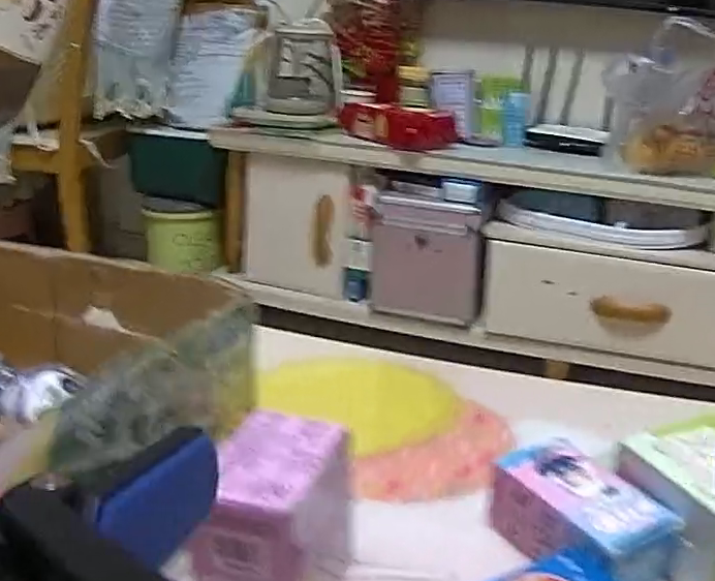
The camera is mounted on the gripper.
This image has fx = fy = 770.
1. The spot at pixel [554, 210] and the spot at pixel [254, 62]: which one is nearer to the camera?
A: the spot at pixel [554, 210]
B: the spot at pixel [254, 62]
A
2. How far from the camera would you say the spot at pixel [169, 152] is?
A: 5.63 m
B: 1.68 m
C: 3.08 m
B
3. When you look at this photo, can you tell me which of the two, the spot at pixel [168, 315] or the spot at pixel [669, 392], is positioned farther away from the camera that took it?
A: the spot at pixel [669, 392]
B: the spot at pixel [168, 315]
A
4. the depth at the spot at pixel [352, 209]?
A: 2.38 m
B: 6.24 m
C: 3.85 m
D: 1.47 m
D
5. depth of the spot at pixel [332, 188]
A: 1.48 m
B: 2.90 m
A
6. Give the 3D distance separating the spot at pixel [254, 62] and the spot at pixel [169, 152].
A: 0.28 m
B: 0.44 m
A
7. How long would a straight line from the spot at pixel [554, 210] to the spot at pixel [332, 188] be?
A: 0.73 m
B: 0.43 m
B
